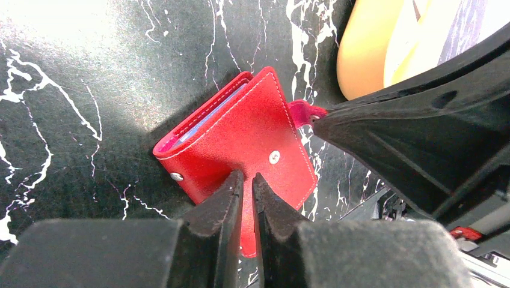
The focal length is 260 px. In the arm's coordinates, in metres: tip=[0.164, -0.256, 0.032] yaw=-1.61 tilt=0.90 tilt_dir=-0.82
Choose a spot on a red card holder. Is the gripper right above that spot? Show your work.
Red card holder: at (246, 141)
Going straight down, the gripper lands at: (226, 168)
Gap right in the image ≈ 0.002 m
Gap up in the image ≈ 0.021 m
Image right, in the arm's axes = (cos(yaw), sin(yaw)) = (cos(-1.61), sin(-1.61)) = (-0.039, -0.999)
Image up, in the arm's axes = (-sin(yaw), cos(yaw)) = (0.999, -0.039)
Move = gap right × image right + gap up × image up = 0.002 × (-0.039, -0.999) + 0.021 × (0.999, -0.039) = (0.021, -0.003) m
Goal = tip + move = (0.164, -0.256) + (0.021, -0.003) = (0.185, -0.259) m
Length of the move = √(0.021² + (-0.003)²) = 0.021 m
Lined up (within 0.02 m)? 0.021 ≥ 0.02, so no
